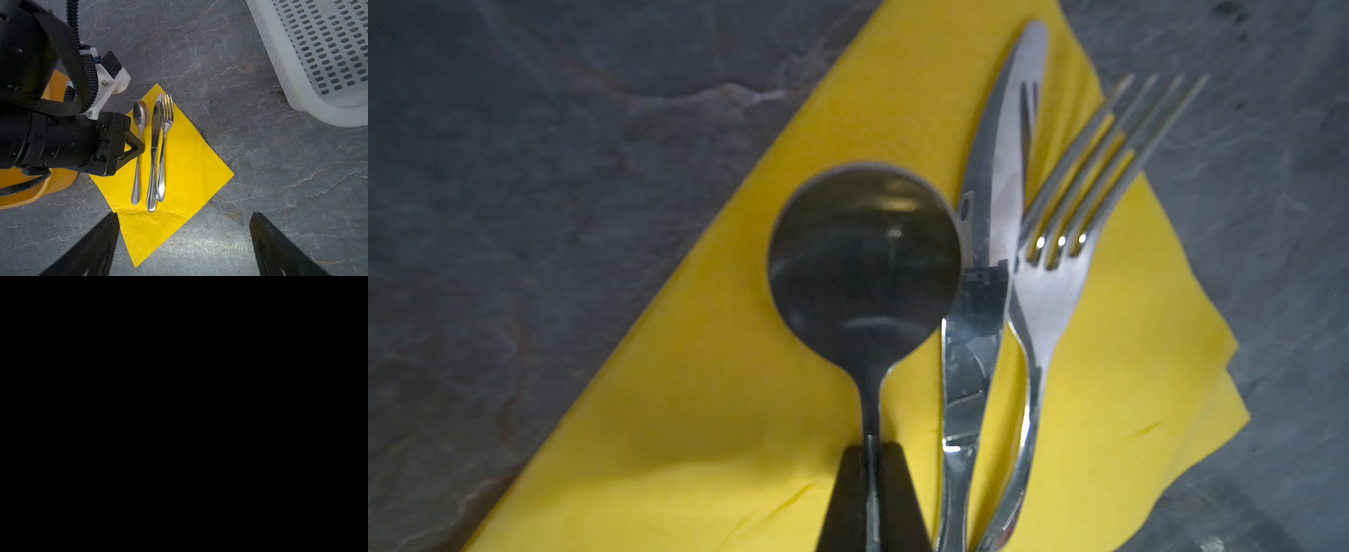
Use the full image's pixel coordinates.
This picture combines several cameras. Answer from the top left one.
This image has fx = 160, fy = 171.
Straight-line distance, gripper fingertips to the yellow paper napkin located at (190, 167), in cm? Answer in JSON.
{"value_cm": 15.3}

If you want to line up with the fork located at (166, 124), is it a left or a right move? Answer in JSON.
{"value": "left"}

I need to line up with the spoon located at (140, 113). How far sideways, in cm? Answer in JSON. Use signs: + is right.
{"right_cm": -7.1}

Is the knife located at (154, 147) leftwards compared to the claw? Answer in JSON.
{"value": true}

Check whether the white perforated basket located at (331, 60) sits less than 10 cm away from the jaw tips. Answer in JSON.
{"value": false}

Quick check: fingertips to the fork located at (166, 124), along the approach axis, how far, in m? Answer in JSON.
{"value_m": 0.184}

